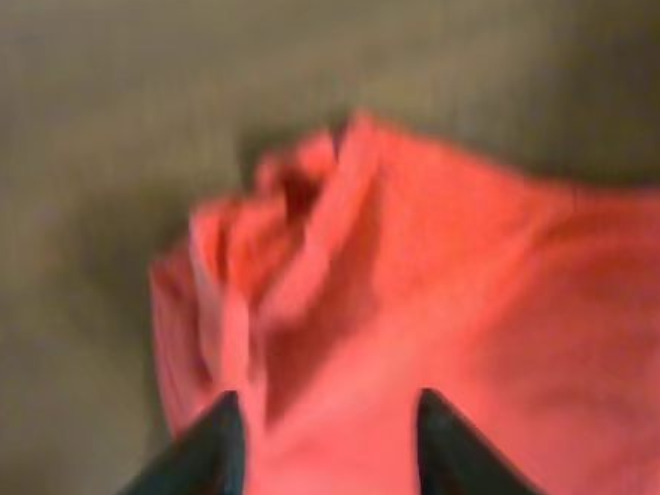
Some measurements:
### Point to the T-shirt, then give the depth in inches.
(527, 317), 10.1 in

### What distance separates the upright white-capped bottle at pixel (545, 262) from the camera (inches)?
This photo doesn't show any upright white-capped bottle.

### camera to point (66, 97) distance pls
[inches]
around 9.2 in

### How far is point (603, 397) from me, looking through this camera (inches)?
around 10.2 in

